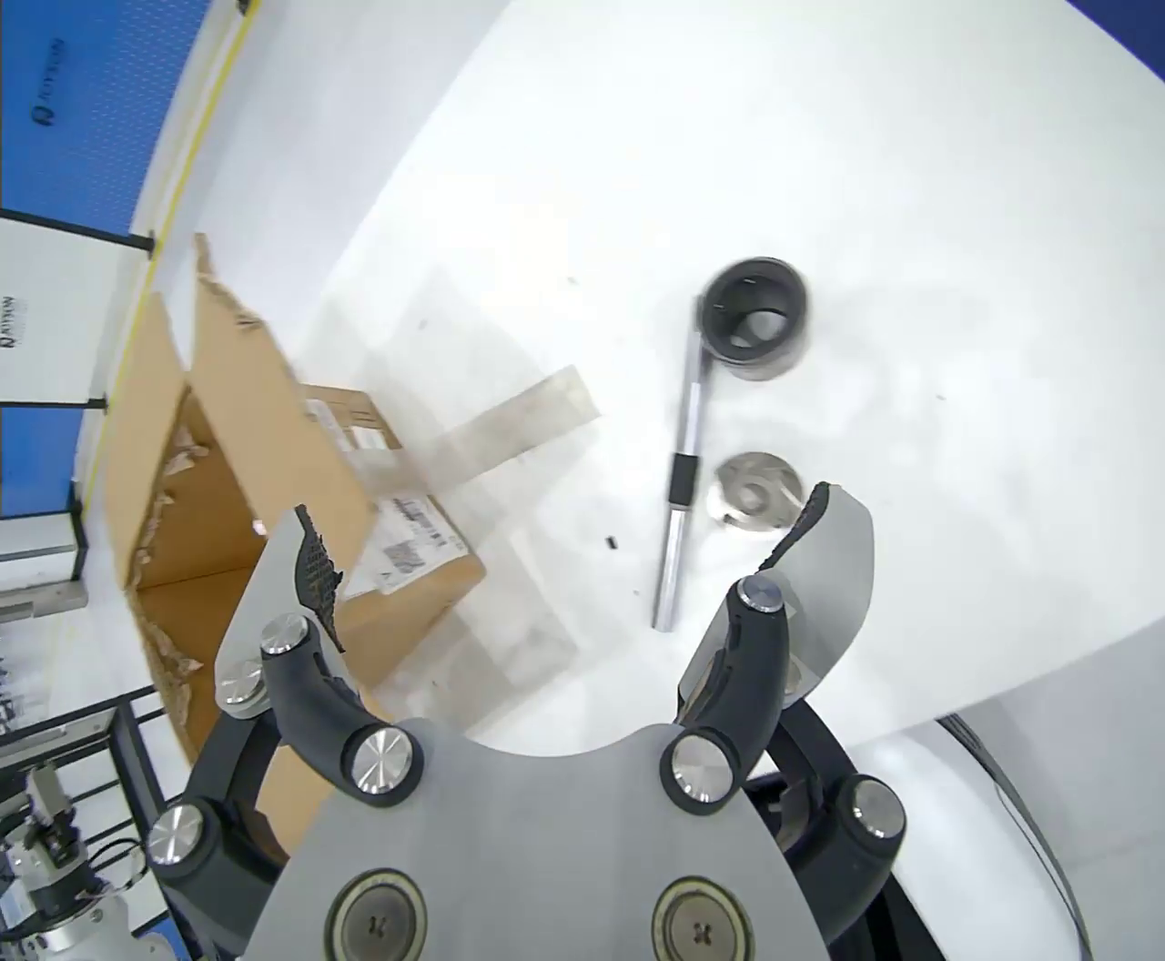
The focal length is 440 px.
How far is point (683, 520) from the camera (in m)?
0.291
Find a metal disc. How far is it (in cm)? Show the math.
Position in the image: (750, 488)
Edges: (745, 529), (771, 454)
Size in the image = √((771 - 745)² + (529 - 454)²) = 79 px
Actual size ≈ 4.8 cm
Distance from the camera = focal length · actual size / size in the image = 440 · 4.8 / 79 = 26.7 cm
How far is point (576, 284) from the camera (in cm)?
33.5
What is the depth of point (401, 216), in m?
0.432
